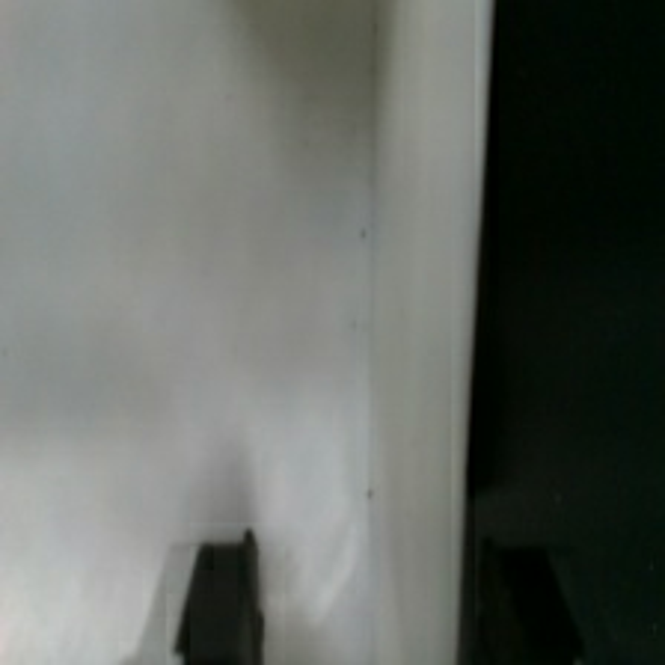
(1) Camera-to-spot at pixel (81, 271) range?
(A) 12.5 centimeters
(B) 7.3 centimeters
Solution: (B)
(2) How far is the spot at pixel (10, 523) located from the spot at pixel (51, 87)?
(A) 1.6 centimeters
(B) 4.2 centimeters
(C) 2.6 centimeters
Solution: (B)
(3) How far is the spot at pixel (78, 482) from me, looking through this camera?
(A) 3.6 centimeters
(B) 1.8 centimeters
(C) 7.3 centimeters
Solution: (C)
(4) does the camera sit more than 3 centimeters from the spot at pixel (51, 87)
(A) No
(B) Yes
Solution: (B)
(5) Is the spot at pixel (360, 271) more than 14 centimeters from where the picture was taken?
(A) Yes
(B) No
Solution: (B)
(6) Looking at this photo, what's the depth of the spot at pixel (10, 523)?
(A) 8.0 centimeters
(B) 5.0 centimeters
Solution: (A)
